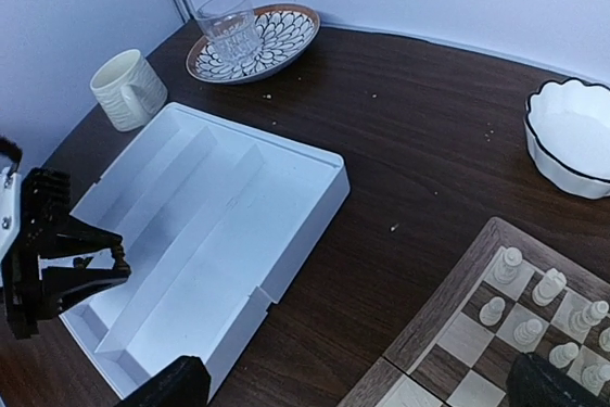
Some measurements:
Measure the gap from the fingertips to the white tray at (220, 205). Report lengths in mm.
287

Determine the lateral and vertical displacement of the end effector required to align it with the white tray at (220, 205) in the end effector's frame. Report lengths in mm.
left: 132 / down: 69

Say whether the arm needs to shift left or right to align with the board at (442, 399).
right

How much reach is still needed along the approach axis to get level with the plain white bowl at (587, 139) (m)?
0.265

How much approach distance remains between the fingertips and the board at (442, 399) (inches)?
2.9

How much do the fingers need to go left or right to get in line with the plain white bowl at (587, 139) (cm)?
right: 24.7

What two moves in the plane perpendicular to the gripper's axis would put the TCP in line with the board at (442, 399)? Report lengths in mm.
right: 57 / down: 126

